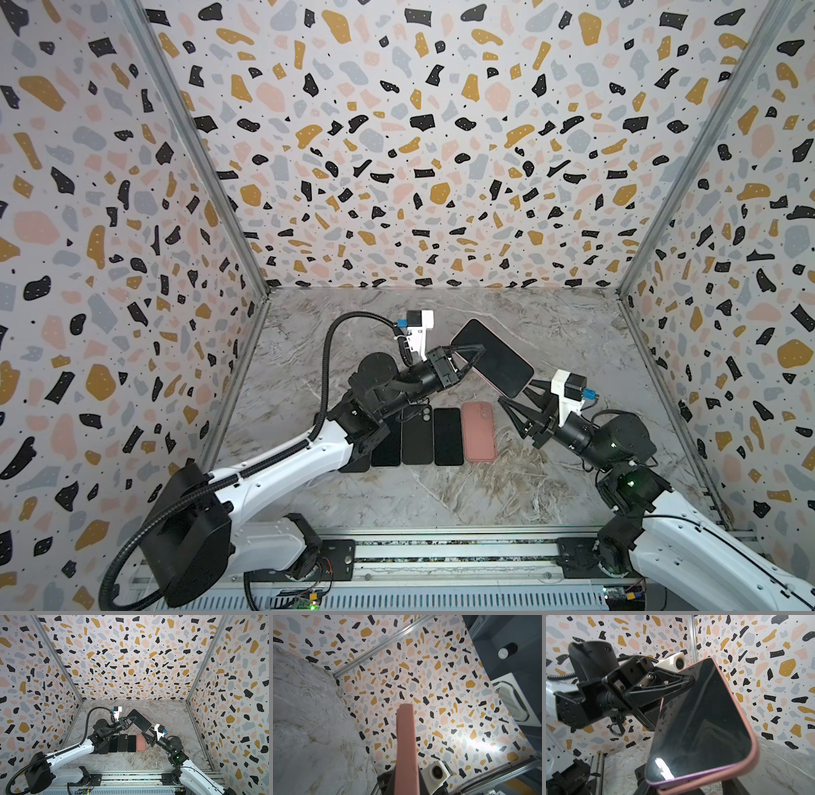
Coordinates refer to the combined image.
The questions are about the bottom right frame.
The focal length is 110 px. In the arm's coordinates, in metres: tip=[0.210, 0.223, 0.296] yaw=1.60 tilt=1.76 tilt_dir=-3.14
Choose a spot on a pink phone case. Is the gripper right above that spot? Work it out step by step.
Pink phone case: at (709, 778)
Going straight down, the gripper lands at: (689, 772)
Gap right in the image ≈ 0.013 m
Gap up in the image ≈ -0.032 m
Image right, in the arm's axes = (cos(yaw), sin(yaw)) = (cos(1.60), sin(1.60)) = (-0.029, 1.000)
Image up, in the arm's axes = (-sin(yaw), cos(yaw)) = (-1.000, -0.029)
Move = gap right * image right + gap up * image up = 0.013 * (-0.029, 1.000) + (-0.032) * (-1.000, -0.029) = (0.032, 0.014) m
Goal = tip + move = (0.210, 0.223) + (0.032, 0.014) = (0.242, 0.237) m
Distance to move = sqrt(0.032^2 + 0.014^2) = 0.035 m
Lined up (within 0.02 m)? 0.035 >= 0.02, so no
